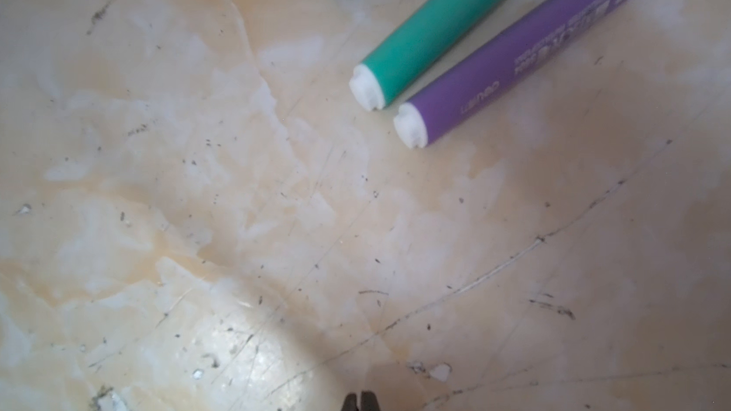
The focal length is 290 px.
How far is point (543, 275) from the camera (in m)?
0.105
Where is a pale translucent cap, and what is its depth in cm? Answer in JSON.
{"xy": [411, 127], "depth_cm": 9.8}
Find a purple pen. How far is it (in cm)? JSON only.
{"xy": [521, 47], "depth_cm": 10.0}
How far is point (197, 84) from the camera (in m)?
0.112
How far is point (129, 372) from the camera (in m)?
0.110
